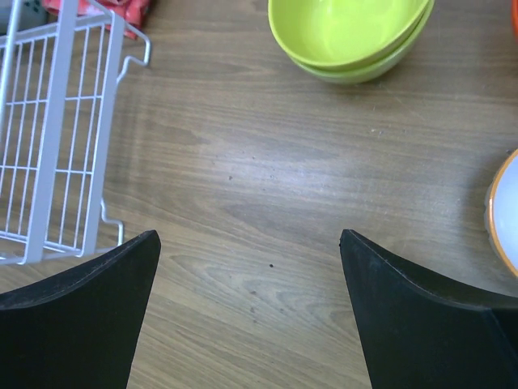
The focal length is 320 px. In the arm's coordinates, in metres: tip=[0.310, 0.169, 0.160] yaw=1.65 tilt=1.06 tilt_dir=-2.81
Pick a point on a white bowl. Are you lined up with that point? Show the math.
White bowl: pixel (503, 194)
Going straight down, the gripper lands at: (323, 238)
Gap right in the picture ≈ 0.123 m
Gap up in the picture ≈ 0.024 m
Picture right, in the arm's axes = (cos(yaw), sin(yaw)) = (cos(1.65), sin(1.65)) = (-0.079, 0.997)
Picture up, in the arm's axes = (-sin(yaw), cos(yaw)) = (-0.997, -0.079)
Move = gap right × picture right + gap up × picture up = 0.123 × (-0.079, 0.997) + 0.024 × (-0.997, -0.079) = (-0.034, 0.121) m
New position = tip + move = (0.310, 0.169) + (-0.034, 0.121) = (0.276, 0.290) m
Length of the move = √((-0.034)² + 0.121²) = 0.126 m
Lined up (within 0.02 m)? 0.126 ≥ 0.02, so no
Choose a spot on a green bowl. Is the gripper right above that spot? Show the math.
Green bowl: pixel (362, 74)
Going straight down, the gripper lands at: (323, 238)
Gap right in the picture ≈ 0.047 m
Gap up in the picture ≈ 0.114 m
Picture right, in the arm's axes = (cos(yaw), sin(yaw)) = (cos(1.65), sin(1.65)) = (-0.079, 0.997)
Picture up, in the arm's axes = (-sin(yaw), cos(yaw)) = (-0.997, -0.079)
Move = gap right × picture right + gap up × picture up = 0.047 × (-0.079, 0.997) + 0.114 × (-0.997, -0.079) = (-0.117, 0.038) m
New position = tip + move = (0.310, 0.169) + (-0.117, 0.038) = (0.193, 0.207) m
Length of the move = √((-0.117)² + 0.038²) = 0.123 m
Lined up (within 0.02 m)? 0.123 ≥ 0.02, so no
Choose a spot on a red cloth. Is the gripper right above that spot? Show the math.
Red cloth: pixel (135, 12)
Going straight down, the gripper lands at: (323, 238)
Gap right in the picture ≈ -0.196 m
Gap up in the picture ≈ 0.257 m
Picture right, in the arm's axes = (cos(yaw), sin(yaw)) = (cos(1.65), sin(1.65)) = (-0.079, 0.997)
Picture up, in the arm's axes = (-sin(yaw), cos(yaw)) = (-0.997, -0.079)
Move = gap right × picture right + gap up × picture up = -0.196 × (-0.079, 0.997) + 0.257 × (-0.997, -0.079) = (-0.241, -0.216) m
New position = tip + move = (0.310, 0.169) + (-0.241, -0.216) = (0.069, -0.047) m
Length of the move = √((-0.241)² + (-0.216)²) = 0.324 m
Lined up (within 0.02 m)? 0.324 ≥ 0.02, so no
